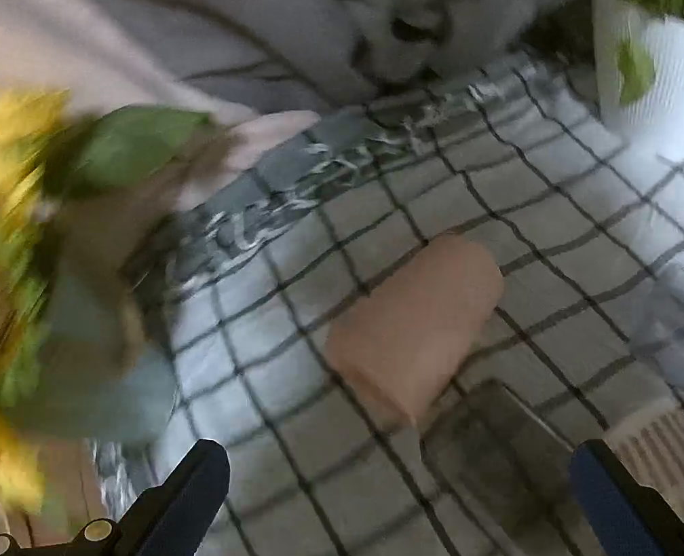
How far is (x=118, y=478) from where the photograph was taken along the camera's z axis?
30.2cm

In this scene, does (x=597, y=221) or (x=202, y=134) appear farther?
(x=202, y=134)

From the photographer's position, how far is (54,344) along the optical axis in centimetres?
19.7

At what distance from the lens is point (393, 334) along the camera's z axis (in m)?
0.220

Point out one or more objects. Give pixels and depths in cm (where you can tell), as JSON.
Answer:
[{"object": "pink cup", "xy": [418, 326], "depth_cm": 22.1}, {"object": "dark see-through cup", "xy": [492, 468]}]

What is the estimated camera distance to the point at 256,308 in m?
0.345

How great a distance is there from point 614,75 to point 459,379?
0.945ft

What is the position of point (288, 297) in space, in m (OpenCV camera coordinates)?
(-0.044, 0.015, 0.340)

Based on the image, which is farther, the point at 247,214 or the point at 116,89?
the point at 247,214

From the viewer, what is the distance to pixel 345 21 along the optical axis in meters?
0.302

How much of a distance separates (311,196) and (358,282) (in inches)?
4.06

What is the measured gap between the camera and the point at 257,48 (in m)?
0.326

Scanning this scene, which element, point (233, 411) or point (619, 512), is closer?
point (619, 512)

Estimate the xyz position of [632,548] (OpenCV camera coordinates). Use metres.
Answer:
(0.059, 0.055, 0.057)

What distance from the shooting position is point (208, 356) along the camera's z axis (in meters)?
0.335

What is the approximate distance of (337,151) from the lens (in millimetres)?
378

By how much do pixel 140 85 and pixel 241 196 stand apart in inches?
5.69

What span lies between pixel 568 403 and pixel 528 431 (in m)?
0.049
